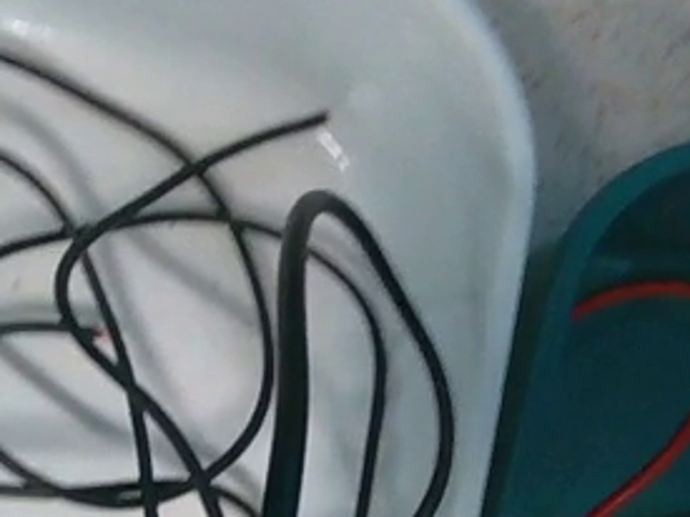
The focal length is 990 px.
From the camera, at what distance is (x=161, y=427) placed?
233 millimetres

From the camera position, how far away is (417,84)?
228 mm

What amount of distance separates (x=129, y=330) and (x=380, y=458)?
6.8 centimetres

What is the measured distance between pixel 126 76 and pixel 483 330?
4.36 inches

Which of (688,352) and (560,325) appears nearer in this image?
(560,325)

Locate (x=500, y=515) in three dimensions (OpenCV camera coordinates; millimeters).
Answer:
(30, 50, 191)

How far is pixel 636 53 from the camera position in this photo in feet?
0.989

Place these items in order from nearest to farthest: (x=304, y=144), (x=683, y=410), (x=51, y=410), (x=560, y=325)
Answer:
(x=560, y=325)
(x=51, y=410)
(x=304, y=144)
(x=683, y=410)

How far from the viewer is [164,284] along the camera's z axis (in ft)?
0.794

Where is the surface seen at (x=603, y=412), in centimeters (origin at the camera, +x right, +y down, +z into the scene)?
(7.0, 4.3, 27.3)

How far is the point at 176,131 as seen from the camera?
0.249 m

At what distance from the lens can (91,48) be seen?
0.244m

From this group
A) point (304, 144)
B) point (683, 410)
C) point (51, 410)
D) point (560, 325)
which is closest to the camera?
point (560, 325)

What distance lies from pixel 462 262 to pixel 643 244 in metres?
0.073

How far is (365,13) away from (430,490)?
10.4 centimetres

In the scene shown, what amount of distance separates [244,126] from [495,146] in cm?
7.0

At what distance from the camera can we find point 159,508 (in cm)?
23.1

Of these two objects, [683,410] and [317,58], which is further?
[683,410]

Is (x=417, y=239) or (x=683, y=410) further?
(x=683, y=410)

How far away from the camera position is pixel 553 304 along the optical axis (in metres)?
0.204

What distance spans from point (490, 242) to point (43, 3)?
0.393 ft

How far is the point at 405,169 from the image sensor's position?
0.244 m

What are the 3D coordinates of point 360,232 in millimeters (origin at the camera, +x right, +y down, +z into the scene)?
(3, -6, 252)
